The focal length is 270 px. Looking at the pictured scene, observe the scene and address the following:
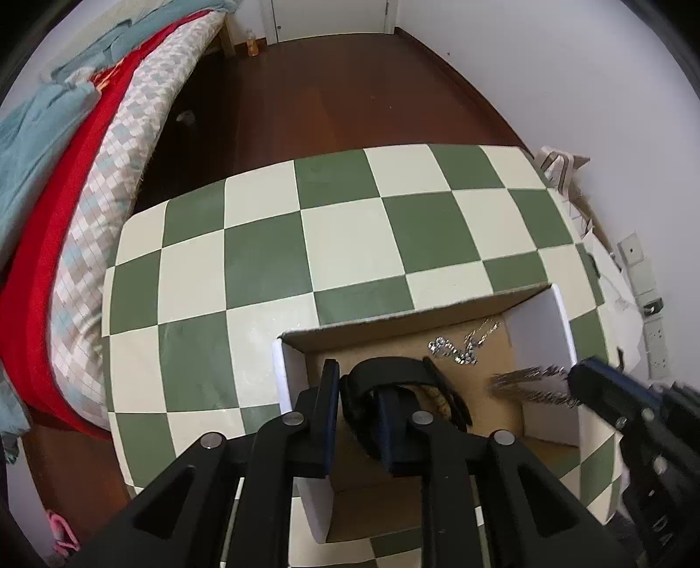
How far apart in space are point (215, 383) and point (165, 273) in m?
0.120

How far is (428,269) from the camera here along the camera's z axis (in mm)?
221

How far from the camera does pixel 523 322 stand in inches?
7.09

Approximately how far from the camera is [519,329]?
18.7cm

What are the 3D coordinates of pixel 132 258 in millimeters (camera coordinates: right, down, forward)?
(-240, -42, 219)

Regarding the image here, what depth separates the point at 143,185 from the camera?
348mm

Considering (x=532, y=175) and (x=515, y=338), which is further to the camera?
(x=532, y=175)

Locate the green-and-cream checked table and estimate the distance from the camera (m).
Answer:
(340, 235), 0.228 m

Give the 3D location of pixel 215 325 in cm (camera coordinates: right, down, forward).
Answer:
(-11.4, 2.4, 20.2)

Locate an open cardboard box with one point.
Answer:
(540,331)

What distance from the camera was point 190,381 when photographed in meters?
0.187

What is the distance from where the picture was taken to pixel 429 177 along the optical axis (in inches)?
9.91

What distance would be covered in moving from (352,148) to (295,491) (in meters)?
0.941

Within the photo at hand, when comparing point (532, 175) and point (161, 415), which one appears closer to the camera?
point (161, 415)

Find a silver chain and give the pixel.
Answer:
(459, 345)

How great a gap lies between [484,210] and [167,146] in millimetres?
1284

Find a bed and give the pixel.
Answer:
[65, 174]

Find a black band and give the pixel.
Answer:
[388,369]

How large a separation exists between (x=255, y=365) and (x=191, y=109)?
1.450 metres

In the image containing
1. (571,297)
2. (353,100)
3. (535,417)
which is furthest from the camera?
(353,100)

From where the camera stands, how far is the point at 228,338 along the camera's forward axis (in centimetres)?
20.0

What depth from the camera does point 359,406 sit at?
10.5 centimetres
